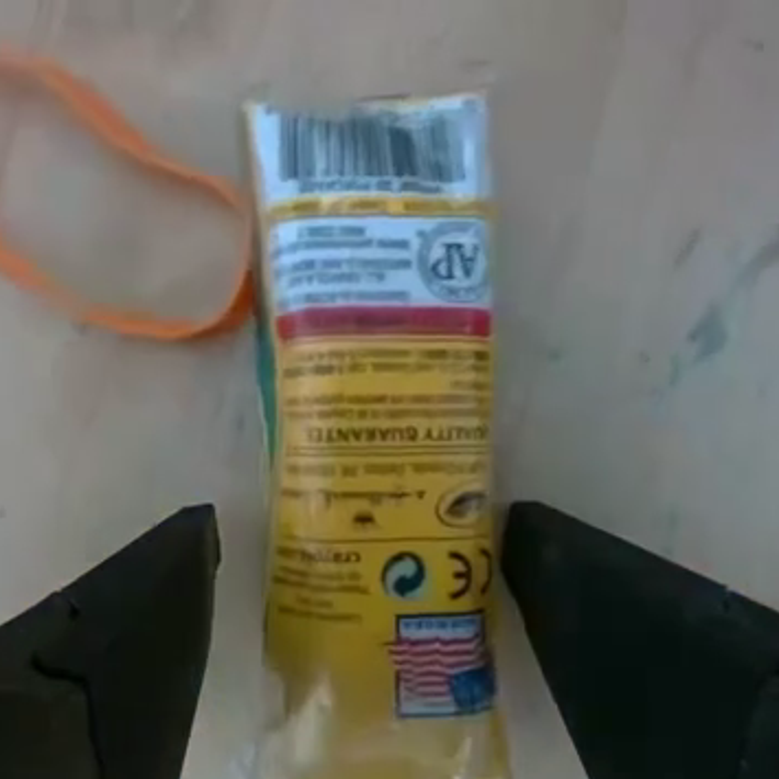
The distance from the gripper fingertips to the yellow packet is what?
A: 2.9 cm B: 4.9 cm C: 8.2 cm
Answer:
A
